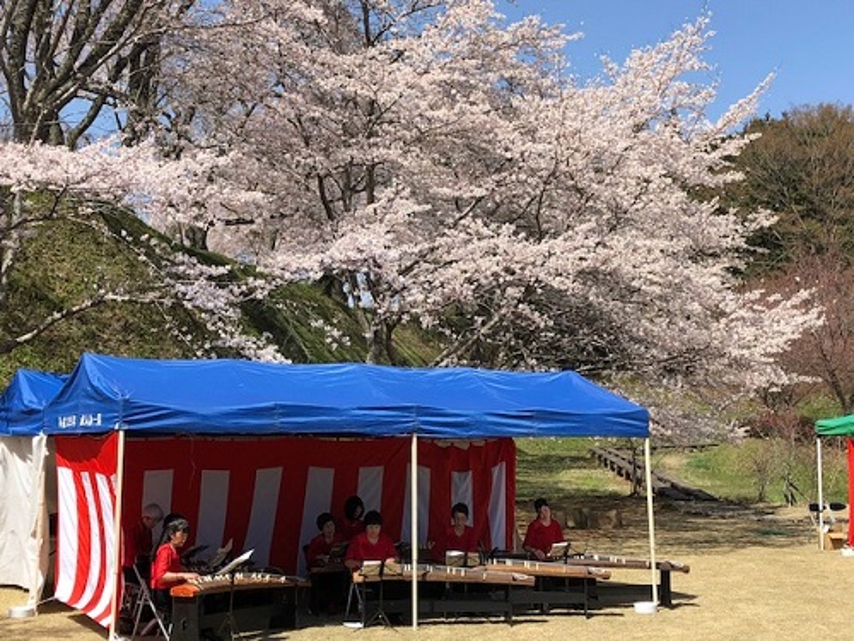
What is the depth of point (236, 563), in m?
7.936
